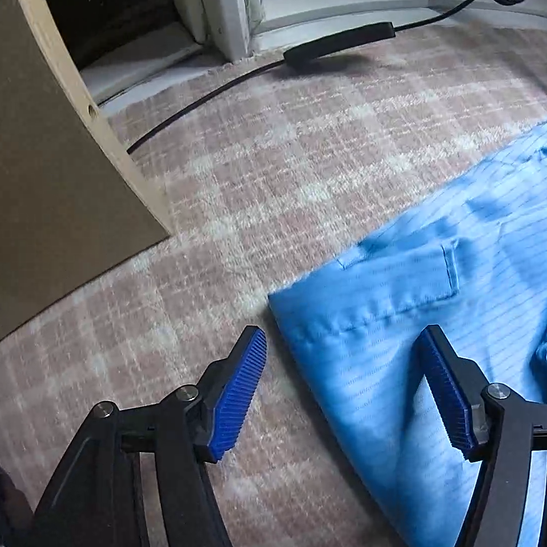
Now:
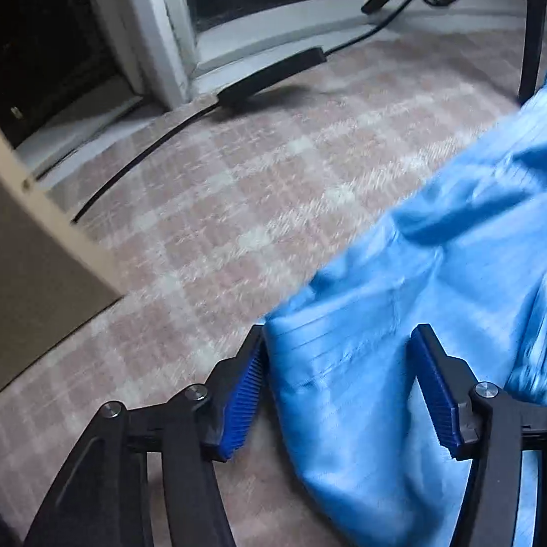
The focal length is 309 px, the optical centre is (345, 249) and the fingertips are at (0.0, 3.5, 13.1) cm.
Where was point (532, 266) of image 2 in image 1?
out of view
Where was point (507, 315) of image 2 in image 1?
[542, 292]
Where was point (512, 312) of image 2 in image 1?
[546, 290]
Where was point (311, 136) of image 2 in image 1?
[372, 104]
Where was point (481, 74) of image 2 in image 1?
[529, 71]
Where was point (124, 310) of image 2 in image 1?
[169, 250]
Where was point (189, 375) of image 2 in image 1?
[234, 319]
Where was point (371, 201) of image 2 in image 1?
[426, 174]
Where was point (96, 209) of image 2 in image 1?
[144, 149]
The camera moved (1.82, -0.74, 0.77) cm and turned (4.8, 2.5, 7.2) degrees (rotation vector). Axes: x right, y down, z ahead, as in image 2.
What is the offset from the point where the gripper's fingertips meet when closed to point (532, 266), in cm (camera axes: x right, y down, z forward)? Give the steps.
In image 1: out of view, so can't triangulate
Depth by eye ≈ 13.2 cm
Right of the camera ≈ 9.2 cm
Down from the camera ≈ 0.8 cm
From the fingertips = (right, down, depth) - fingertips = (9.2, 0.8, 13.2) - (0.0, 3.5, 13.1) = (9.2, -2.7, 0.1) cm
Is that point where the fingertips would close? no
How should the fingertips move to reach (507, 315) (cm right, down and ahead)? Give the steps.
In image 1: (542, 292)
Lens distortion: too large to triangulate
Depth by eye ≈ 12.0 cm
Right of the camera ≈ 7.1 cm
Down from the camera ≈ 2.9 cm
From the fingertips = (right, down, depth) - fingertips = (7.1, 2.9, 12.0) - (0.0, 3.5, 13.1) = (7.1, -0.6, -1.1) cm
Is that point where the fingertips would close? no
